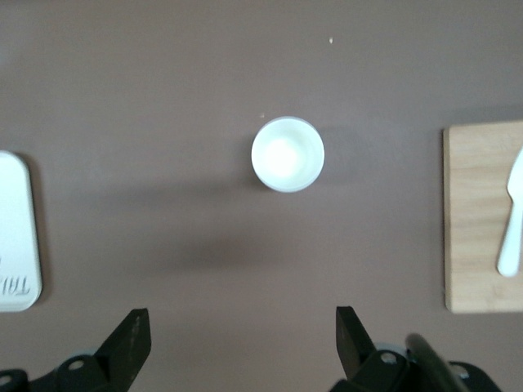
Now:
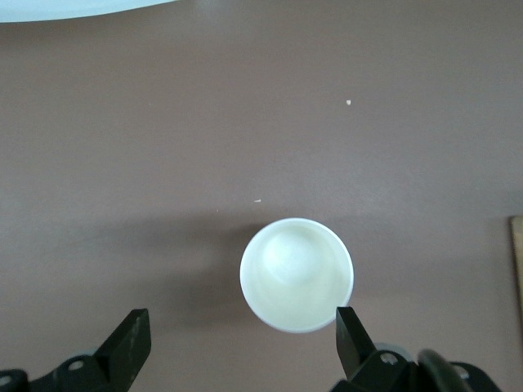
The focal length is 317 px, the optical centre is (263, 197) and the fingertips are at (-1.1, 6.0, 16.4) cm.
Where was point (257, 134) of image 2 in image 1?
[262, 65]
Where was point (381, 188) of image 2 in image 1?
[353, 106]
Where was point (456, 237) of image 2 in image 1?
[403, 142]
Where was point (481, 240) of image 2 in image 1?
[421, 145]
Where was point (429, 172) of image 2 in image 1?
[388, 95]
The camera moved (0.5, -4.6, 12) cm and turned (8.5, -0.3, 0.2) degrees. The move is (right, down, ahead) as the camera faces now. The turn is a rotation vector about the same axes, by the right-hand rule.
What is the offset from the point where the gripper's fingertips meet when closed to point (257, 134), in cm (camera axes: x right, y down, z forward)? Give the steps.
Same point in image 1: (262, 65)
Lens distortion: small
Corrected for the turn = (262, 65) rotated by (-8.5, 0.3, -0.2) degrees = (263, 117)
Shift in y = 117 - 134 = -17 px
Pixels from centre = 117 - 197 = -80 px
Depth = (focal length · move down - pixels from centre · move ahead) / shift = (317 · (-4.6) - (-80) · 12) / (-17) = (-1458.2 - (-960)) / (-17) = -498.2 / (-17) = 29.3 cm
Right of the camera = (x - centre x) · depth / focal length = (257 - 263) · 29.3 / 317 = -0.6 cm
Down from the camera = (y - centre y) · depth / focal length = (134 - 197) · 29.3 / 317 = -5.8 cm
From the fingertips = (right, down, depth) - fingertips = (-0.6, -5.8, 29.3) - (-1.1, 6.0, 16.4) = (0.5, -11.8, 12.9) cm
Between the fingers? no
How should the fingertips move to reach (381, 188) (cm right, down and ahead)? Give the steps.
Same point in image 1: (353, 106)
Lens distortion: small
Corrected for the turn = (353, 106) rotated by (-8.5, 0.3, -0.2) degrees = (352, 155)
Shift in y = 155 - 188 = -33 px
Pixels from centre = 155 - 197 = -42 px
Depth = (focal length · move down - pixels from centre · move ahead) / shift = (317 · (-4.6) - (-42) · 12) / (-33) = (-1458.2 - (-504)) / (-33) = -954.2 / (-33) = 28.9 cm
Right of the camera = (x - centre x) · depth / focal length = (381 - 263) · 28.9 / 317 = 10.8 cm
Down from the camera = (y - centre y) · depth / focal length = (188 - 197) · 28.9 / 317 = -0.8 cm
From the fingertips = (right, down, depth) - fingertips = (10.8, -0.8, 28.9) - (-1.1, 6.0, 16.4) = (11.9, -6.8, 12.5) cm
Between the fingers? no
